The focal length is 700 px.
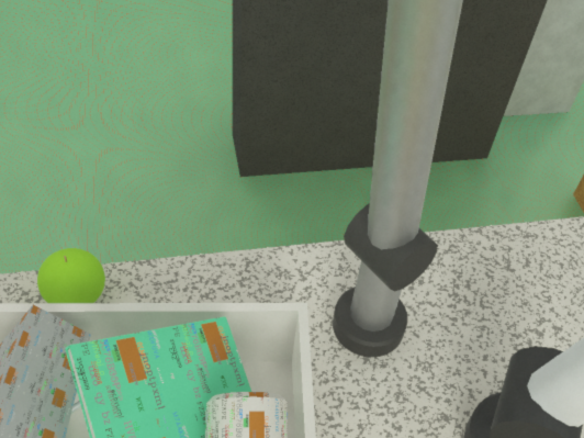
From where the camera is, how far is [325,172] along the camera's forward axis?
2.246 m

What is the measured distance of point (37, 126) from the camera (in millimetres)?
2298

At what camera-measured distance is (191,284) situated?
3.202 ft

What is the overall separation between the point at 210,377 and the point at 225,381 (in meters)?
0.019

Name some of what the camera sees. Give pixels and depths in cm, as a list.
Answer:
- box (17, 420): 63.6 cm
- book (153, 391): 68.3 cm

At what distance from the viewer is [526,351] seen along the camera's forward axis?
0.774 meters

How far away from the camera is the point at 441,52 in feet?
1.834

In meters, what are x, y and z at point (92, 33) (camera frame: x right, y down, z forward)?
(-0.735, -0.686, 2.653)

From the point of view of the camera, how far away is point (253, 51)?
1861 mm

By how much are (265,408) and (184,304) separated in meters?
0.196

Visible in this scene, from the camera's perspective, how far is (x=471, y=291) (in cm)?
99.8

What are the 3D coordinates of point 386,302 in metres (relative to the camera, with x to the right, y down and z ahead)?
(0.118, 0.103, 0.854)

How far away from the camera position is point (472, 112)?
216.6cm

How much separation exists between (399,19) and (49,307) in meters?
0.505
